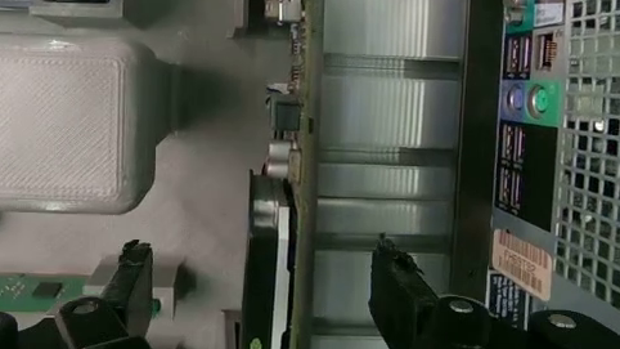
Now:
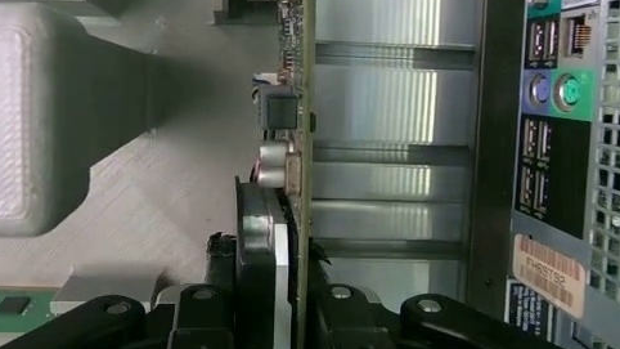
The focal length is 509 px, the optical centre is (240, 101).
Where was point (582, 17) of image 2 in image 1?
[550, 34]
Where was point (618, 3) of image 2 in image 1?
[579, 23]
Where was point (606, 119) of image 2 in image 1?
[570, 125]
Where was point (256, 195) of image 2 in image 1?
[266, 184]
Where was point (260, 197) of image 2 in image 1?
[269, 186]
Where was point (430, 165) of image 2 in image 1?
[418, 166]
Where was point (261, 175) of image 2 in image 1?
[270, 168]
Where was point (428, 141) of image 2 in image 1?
[417, 144]
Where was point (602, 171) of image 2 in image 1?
[566, 172]
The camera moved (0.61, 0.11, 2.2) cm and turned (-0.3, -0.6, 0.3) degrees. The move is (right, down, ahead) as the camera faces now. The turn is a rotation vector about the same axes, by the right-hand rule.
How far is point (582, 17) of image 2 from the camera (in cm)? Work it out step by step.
Match in image 1: (550, 34)
Lens distortion: small
Without the rotation = (550, 34) rotated by (0.3, 0.6, -0.3) degrees = (557, 29)
Disparity in x = 557 - 582 = -25 px
Pixels from centre = 557 - 240 = 317 px
Depth = (focal length * move right - pixels from centre * move ahead) / disparity = (509 * 0.61 - 317 * 2.2) / (-25) = (310.49 - 697.4) / (-25) = -386.91 / (-25) = 15.5 cm
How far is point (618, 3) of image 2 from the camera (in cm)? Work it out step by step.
Match in image 1: (579, 23)
Lens distortion: small
Without the rotation = (579, 23) rotated by (0.3, 0.6, -0.3) degrees = (587, 18)
Disparity in x = 587 - 618 = -31 px
Pixels from centre = 587 - 240 = 347 px
Depth = (focal length * move right - pixels from centre * move ahead) / disparity = (509 * 0.61 - 347 * 2.2) / (-31) = (310.49 - 763.4) / (-31) = -452.91 / (-31) = 14.6 cm
